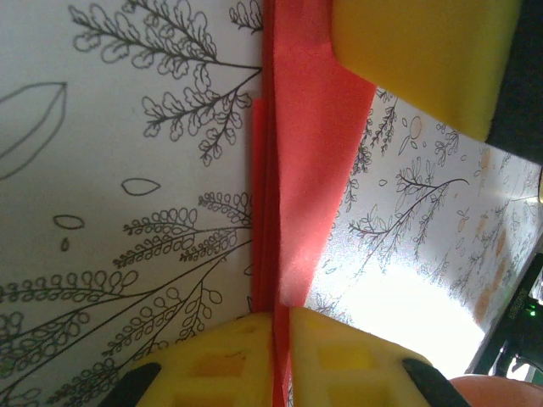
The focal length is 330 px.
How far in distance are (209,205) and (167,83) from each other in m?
0.026

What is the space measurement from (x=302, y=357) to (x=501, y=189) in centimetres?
23.0

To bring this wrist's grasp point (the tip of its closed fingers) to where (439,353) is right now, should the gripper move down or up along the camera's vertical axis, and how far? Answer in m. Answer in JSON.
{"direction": "down", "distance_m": 0.064}

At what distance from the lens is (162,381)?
0.190ft

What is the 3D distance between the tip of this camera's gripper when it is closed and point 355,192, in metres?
0.049

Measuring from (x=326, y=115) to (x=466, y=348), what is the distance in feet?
0.866

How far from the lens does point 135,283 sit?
6.5 cm

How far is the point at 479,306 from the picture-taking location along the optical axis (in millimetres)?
261

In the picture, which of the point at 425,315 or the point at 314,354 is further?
the point at 425,315

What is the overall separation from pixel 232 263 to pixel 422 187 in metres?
0.101

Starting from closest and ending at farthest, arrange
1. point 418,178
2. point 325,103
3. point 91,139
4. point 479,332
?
1. point 91,139
2. point 325,103
3. point 418,178
4. point 479,332

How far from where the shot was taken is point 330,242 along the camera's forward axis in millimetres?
107

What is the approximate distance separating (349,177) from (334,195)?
0.016 meters

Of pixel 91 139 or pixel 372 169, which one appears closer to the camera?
pixel 91 139

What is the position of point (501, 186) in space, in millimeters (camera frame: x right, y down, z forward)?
(160, -12, 231)

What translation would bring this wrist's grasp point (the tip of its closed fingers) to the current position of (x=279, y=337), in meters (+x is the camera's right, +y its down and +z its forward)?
(0.000, 0.001, -0.006)

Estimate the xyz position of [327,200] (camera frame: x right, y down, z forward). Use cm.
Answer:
(1.5, -0.1, 9.2)

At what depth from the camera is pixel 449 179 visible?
0.532 ft

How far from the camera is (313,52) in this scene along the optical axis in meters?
0.077

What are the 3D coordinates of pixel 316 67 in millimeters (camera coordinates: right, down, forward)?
(10, -32, 78)

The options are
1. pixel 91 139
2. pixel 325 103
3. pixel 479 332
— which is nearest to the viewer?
pixel 91 139

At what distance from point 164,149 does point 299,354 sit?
48mm

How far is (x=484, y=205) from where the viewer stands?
211 mm

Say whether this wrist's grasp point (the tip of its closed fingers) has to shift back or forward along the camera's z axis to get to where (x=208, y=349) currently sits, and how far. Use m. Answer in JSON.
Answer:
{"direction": "back", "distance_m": 0.023}

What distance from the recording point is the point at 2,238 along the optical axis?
5.0 cm

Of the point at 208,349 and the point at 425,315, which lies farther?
the point at 425,315

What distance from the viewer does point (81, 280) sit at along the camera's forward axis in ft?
0.191
